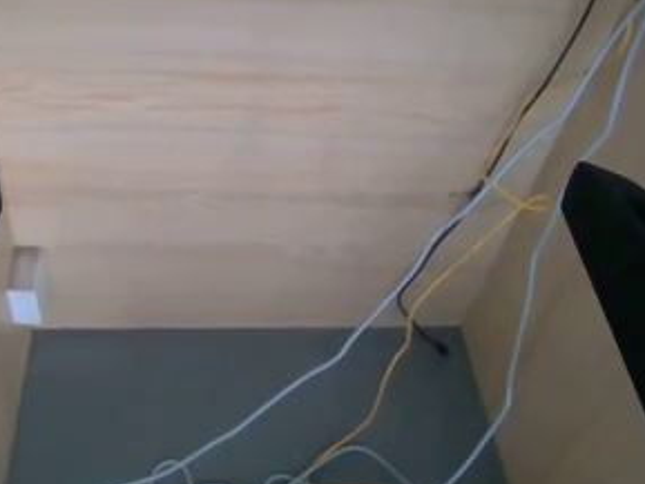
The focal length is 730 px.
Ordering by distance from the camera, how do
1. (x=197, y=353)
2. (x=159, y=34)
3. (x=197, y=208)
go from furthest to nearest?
1. (x=197, y=353)
2. (x=197, y=208)
3. (x=159, y=34)

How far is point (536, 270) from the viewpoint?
1.063m

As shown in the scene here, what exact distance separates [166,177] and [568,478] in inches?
25.12

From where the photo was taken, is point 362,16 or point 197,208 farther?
point 197,208

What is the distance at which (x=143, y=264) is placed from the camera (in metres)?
1.067

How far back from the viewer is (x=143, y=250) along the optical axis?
3.437 ft

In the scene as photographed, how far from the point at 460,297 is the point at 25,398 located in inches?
26.96

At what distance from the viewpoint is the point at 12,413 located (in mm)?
1033

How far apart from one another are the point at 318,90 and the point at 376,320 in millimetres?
469

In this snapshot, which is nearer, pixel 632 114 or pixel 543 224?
pixel 632 114

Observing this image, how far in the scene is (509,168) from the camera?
1037mm

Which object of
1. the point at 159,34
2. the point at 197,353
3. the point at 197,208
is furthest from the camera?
the point at 197,353

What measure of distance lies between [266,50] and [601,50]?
38.5cm

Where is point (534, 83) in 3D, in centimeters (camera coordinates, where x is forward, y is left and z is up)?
(94.9, -25.7, 19.1)

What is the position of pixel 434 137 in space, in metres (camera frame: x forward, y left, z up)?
(0.987, -0.143, 0.131)

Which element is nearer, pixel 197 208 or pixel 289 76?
pixel 289 76

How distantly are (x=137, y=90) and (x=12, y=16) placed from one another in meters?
0.160

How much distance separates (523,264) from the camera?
1095 mm

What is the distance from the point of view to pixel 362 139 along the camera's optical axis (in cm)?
97.0

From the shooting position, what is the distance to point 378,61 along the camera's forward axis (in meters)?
0.889

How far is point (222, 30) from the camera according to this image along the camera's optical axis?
0.819 m

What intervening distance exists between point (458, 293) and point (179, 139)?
0.528 metres

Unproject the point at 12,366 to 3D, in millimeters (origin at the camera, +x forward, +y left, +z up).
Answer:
(1020, 431, -178)
